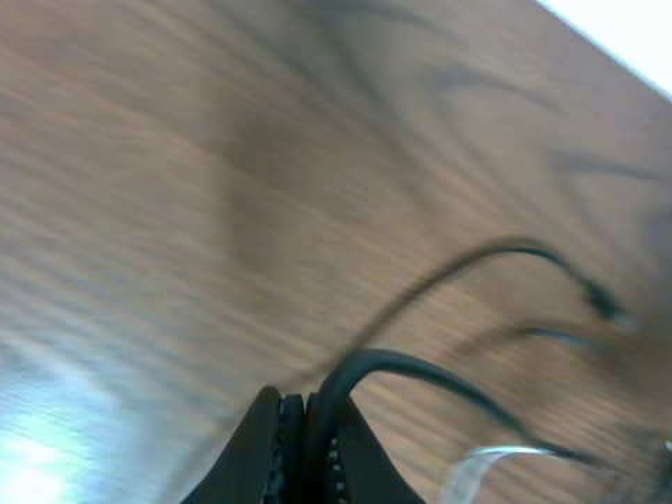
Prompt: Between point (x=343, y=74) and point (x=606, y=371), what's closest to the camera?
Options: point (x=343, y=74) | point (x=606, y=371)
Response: point (x=343, y=74)

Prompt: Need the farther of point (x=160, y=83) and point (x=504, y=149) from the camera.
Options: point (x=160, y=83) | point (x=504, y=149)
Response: point (x=504, y=149)

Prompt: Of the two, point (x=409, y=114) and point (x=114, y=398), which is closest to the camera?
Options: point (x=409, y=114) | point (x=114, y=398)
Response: point (x=114, y=398)

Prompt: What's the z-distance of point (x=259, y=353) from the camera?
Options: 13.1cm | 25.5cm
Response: 25.5cm

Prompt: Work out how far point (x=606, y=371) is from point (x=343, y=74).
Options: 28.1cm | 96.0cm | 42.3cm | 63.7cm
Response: 28.1cm

